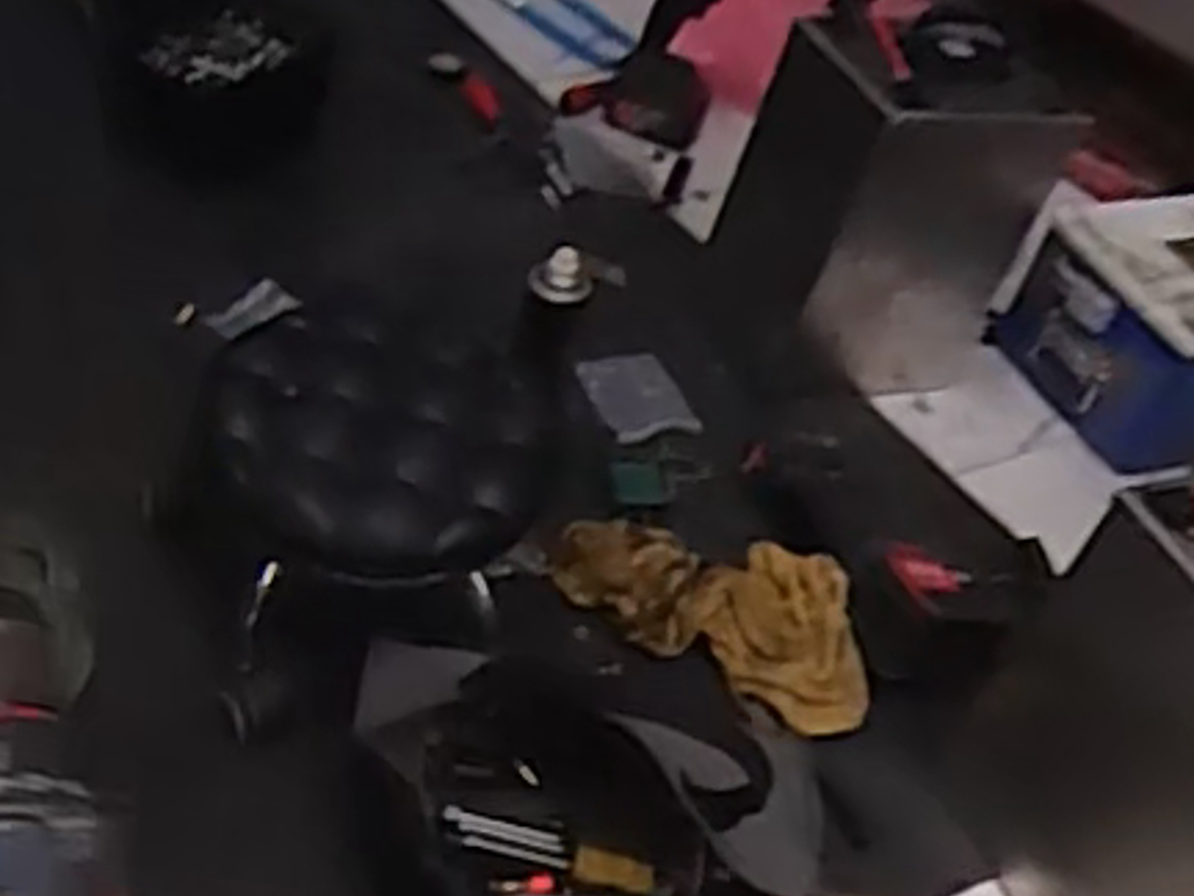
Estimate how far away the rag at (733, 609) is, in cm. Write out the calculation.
Opposite edges: (557, 536), (870, 709)
Real span ≈ 30.1 cm
Apparent span = √((870 − 557)² + (709 − 536)²) = 358 px
Focal length ≈ 1550 px
Distance = focal length × real span / apparent span = 1550 × 30.1 / 358 = 130.3 cm
